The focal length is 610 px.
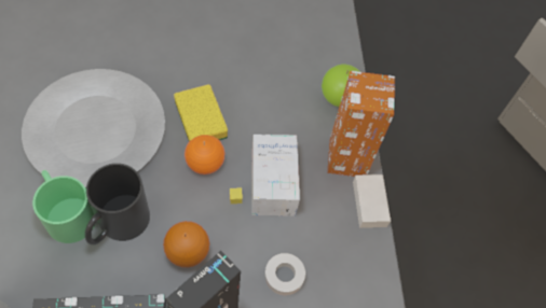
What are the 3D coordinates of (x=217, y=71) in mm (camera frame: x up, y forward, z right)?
(158, 1157, -106)

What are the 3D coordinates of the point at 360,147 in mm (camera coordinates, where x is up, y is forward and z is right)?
(11, 977, 141)

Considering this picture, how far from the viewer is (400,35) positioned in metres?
2.214

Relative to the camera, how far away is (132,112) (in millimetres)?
1093

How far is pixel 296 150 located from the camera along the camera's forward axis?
3.307 feet

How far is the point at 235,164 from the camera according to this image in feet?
3.480

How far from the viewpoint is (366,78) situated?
916mm

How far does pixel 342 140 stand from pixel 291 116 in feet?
0.577

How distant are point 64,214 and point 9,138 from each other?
187 millimetres

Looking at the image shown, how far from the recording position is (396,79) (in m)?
2.113

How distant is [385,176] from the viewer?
1920 millimetres

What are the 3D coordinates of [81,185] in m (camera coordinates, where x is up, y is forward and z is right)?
(-0.049, 0.934, -0.296)

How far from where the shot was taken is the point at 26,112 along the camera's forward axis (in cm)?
108.2

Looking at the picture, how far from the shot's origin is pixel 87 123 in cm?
107.6
